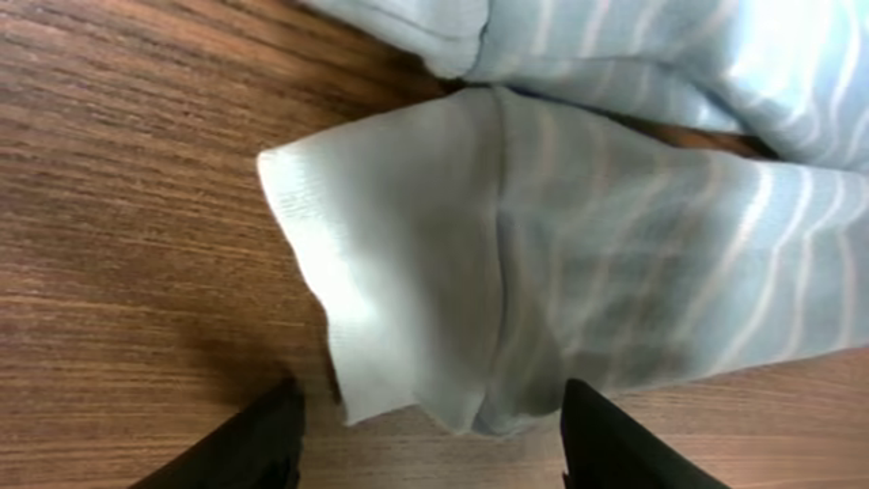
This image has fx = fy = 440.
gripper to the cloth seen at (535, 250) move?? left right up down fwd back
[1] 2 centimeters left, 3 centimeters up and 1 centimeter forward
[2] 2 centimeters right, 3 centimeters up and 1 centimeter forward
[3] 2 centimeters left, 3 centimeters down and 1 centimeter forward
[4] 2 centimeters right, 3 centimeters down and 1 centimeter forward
[2]
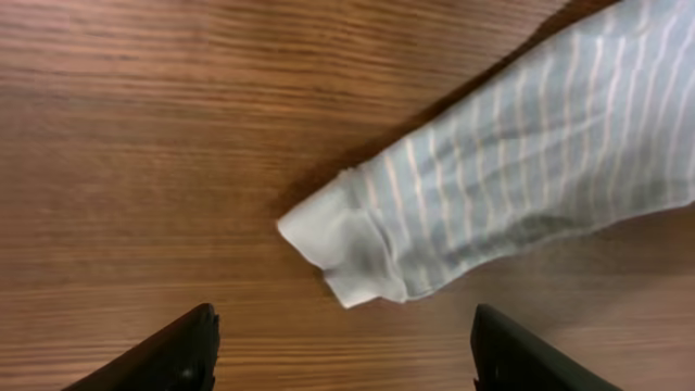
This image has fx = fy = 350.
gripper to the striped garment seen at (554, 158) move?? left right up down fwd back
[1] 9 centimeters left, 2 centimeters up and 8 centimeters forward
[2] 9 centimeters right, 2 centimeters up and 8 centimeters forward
[2]
